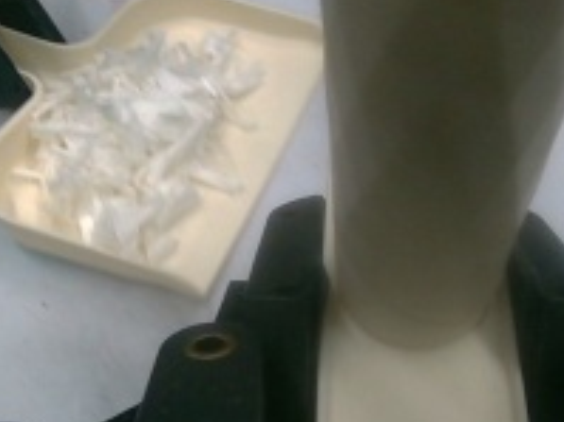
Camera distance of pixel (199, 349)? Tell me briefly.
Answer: 0.075 m.
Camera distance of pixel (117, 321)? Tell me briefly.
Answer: 0.232 m.
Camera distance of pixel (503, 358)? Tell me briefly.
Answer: 0.081 m.
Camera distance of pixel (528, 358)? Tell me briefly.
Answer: 0.078 m.
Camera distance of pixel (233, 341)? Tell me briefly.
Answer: 0.074 m.
